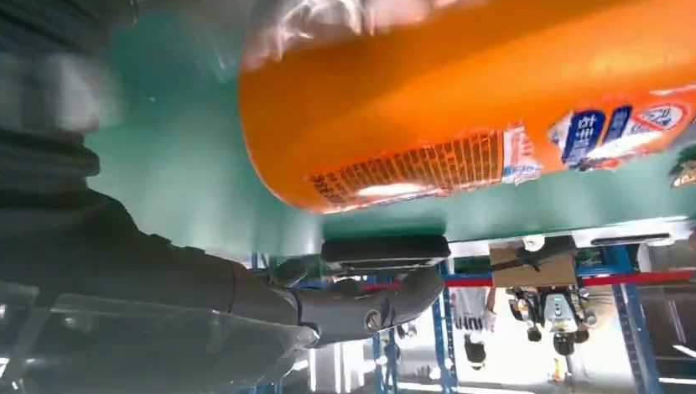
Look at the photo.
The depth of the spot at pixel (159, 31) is 5.6 in.
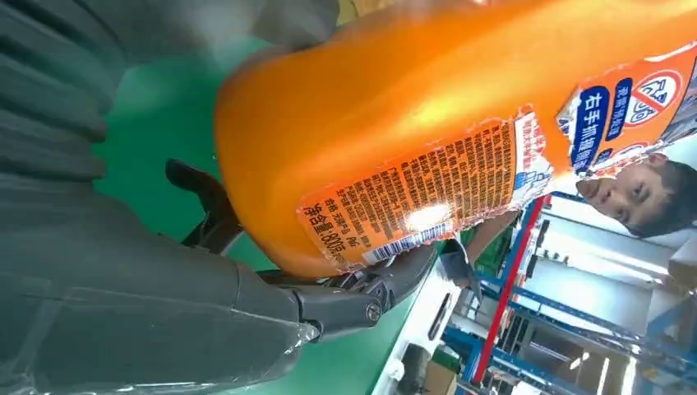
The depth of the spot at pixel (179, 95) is 9.6 in.
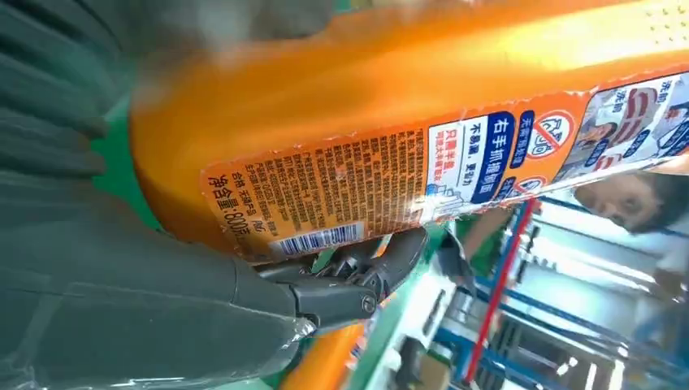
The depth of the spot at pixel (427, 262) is 36.0 in.
